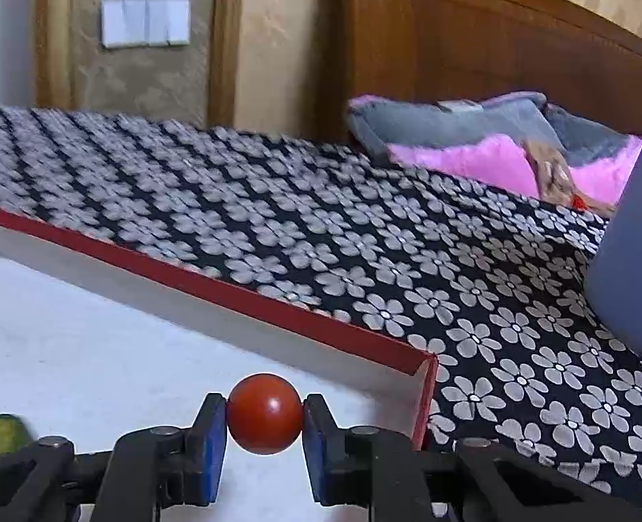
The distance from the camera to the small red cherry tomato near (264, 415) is twelve centimetres.
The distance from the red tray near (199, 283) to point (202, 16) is eighty-five centimetres.
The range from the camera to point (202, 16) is ninety-two centimetres.
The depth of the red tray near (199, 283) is twenty-five centimetres.
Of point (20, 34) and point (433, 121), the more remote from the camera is point (433, 121).
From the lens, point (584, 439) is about twenty-four centimetres away.
